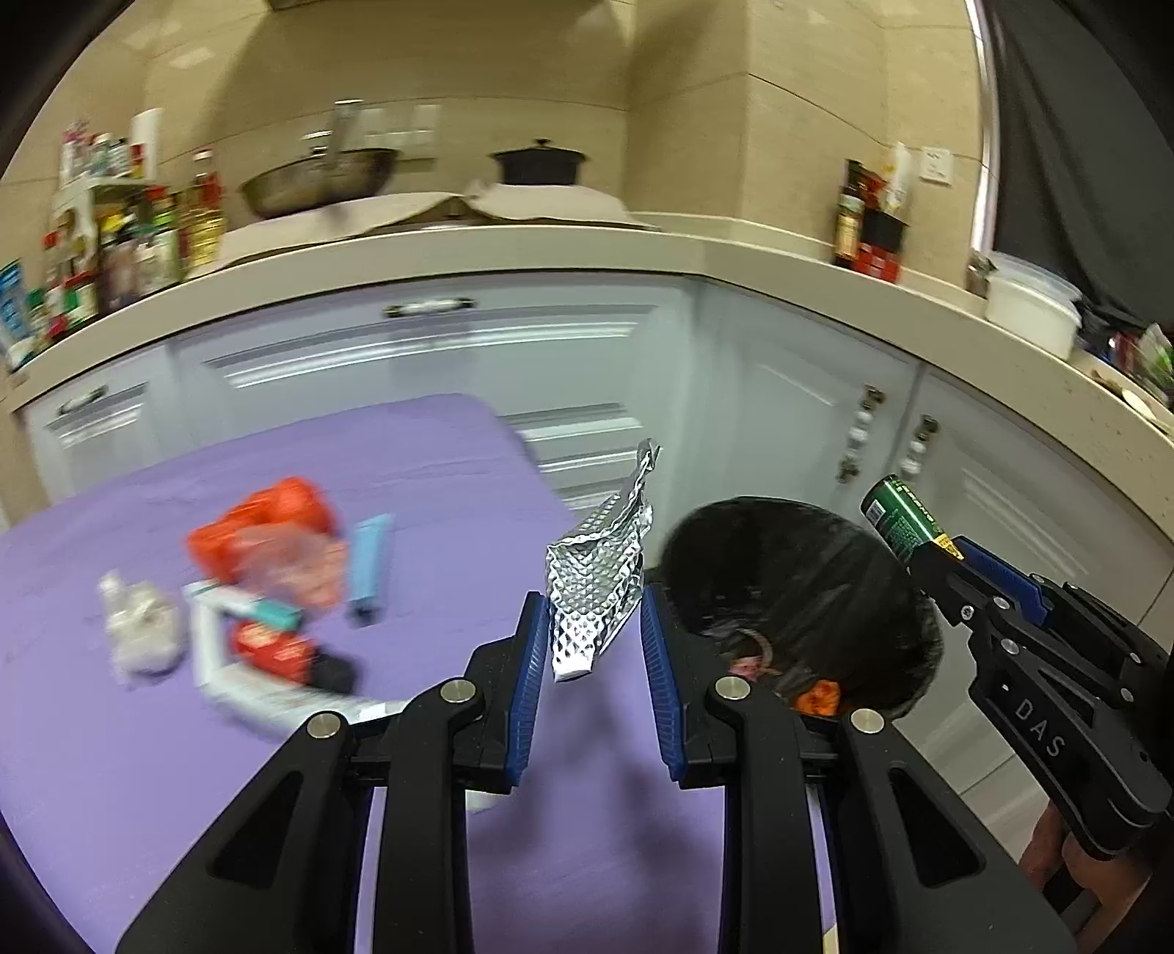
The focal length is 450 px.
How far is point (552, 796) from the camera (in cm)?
14.4
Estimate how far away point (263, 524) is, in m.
0.197
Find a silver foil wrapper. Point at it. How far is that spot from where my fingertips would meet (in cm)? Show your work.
Where the fingertips would meet: pixel (593, 610), depth: about 13.1 cm
Silver foil wrapper: pixel (593, 564), depth: about 13.0 cm
Ahead = object depth - fingertip depth = 13.0 - 13.1 = -0.1 cm
Right of the fingertips: about 0.0 cm
Down from the fingertips: about -1.4 cm
Straight-line distance = sqrt(ahead^2 + right^2 + down^2) = sqrt((-0.1)^2 + 0.0^2 + (-1.4)^2) = 1.4 cm
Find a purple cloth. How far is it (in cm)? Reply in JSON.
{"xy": [596, 856], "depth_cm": 12.4}
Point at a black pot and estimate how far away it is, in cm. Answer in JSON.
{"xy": [540, 164], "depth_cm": 66.8}
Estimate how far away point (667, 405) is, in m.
0.774
